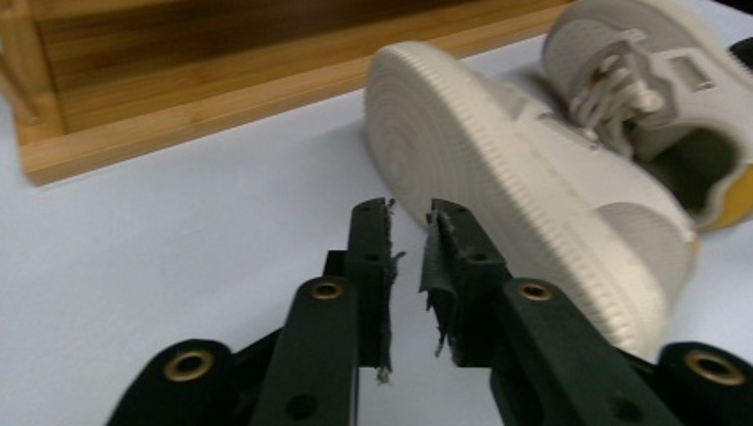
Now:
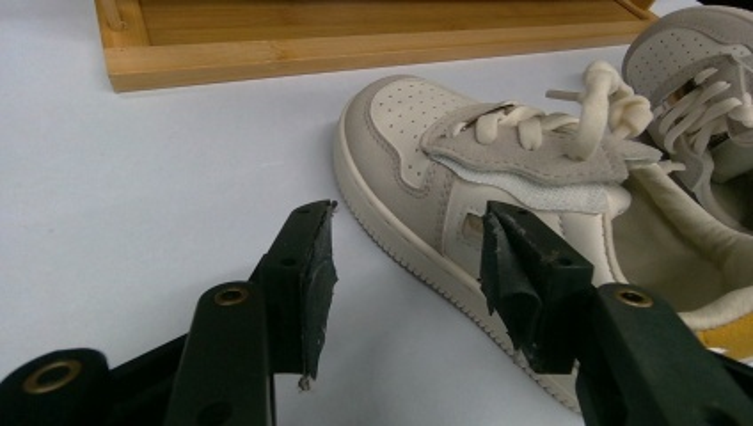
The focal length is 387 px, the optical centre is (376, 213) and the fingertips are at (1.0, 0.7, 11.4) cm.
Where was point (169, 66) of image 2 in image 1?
[84, 152]
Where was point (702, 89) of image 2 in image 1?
[607, 77]
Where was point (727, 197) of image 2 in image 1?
[658, 172]
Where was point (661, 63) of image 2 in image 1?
[572, 54]
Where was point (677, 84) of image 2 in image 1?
[587, 73]
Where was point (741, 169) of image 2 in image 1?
[659, 149]
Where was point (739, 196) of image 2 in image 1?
[669, 170]
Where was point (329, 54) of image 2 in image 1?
[244, 106]
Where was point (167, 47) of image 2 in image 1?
[82, 132]
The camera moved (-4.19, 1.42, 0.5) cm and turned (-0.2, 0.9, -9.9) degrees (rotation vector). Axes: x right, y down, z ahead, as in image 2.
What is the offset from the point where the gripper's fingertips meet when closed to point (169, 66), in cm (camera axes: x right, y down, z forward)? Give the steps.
Match in image 1: (84, 152)
Lens distortion: small
With the camera's turn undone = (84, 152) rotated by (0.2, -0.9, 9.9) degrees = (89, 99)
Shift in x = 89 - 169 = -80 px
Pixels from centre = 89 - 376 = -287 px
Depth = (focal length * move right - pixels from centre * move ahead) / shift = (387 * (-4.19) - (-287) * 0.5) / (-80) = (-1621.53 - (-143.5)) / (-80) = -1478.03 / (-80) = 18.5 cm
Right of the camera = (x - centre x) * depth / focal length = (169 - 376) * 18.5 / 387 = -9.9 cm
Down from the camera = (y - centre y) * depth / focal length = (66 - 213) * 18.5 / 387 = -7.0 cm
Offset = (right, down, depth) - fingertips = (-9.9, -7.0, 18.5) - (1.0, 0.7, 11.4) = (-10.9, -7.7, 7.1) cm
Would closing now pinch that exact spot? no
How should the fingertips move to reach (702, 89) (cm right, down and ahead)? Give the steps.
Match in image 1: (607, 77)
Lens distortion: small
With the camera's turn undone = (607, 77) rotated by (0.2, -0.9, 9.9) degrees = (619, 118)
Shift in x = 619 - 702 = -83 px
Pixels from centre = 619 - 376 = 243 px
Depth = (focal length * move right - pixels from centre * move ahead) / shift = (387 * (-4.19) - 243 * 0.5) / (-83) = (-1621.53 - 121.5) / (-83) = -1743.03 / (-83) = 21.0 cm
Right of the camera ~ 17.9 cm
Down from the camera ~ -6.8 cm
Offset = (right, down, depth) - fingertips = (17.9, -6.8, 21.0) - (1.0, 0.7, 11.4) = (16.9, -7.5, 9.6) cm
Would closing now pinch that exact spot? no
